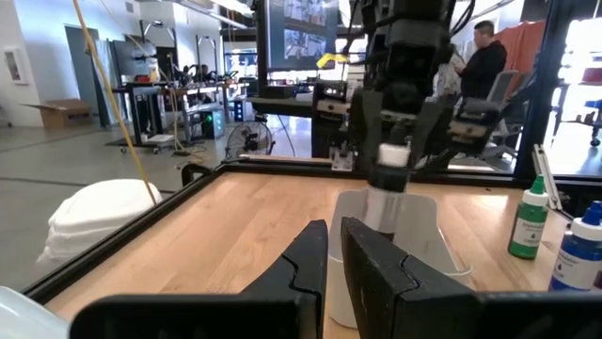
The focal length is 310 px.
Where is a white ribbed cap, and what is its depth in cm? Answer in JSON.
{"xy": [393, 153], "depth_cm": 25.9}
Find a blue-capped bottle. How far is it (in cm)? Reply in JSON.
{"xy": [579, 253], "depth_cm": 32.9}
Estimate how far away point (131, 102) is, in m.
3.87
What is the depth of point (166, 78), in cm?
396.8
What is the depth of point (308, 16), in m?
1.41
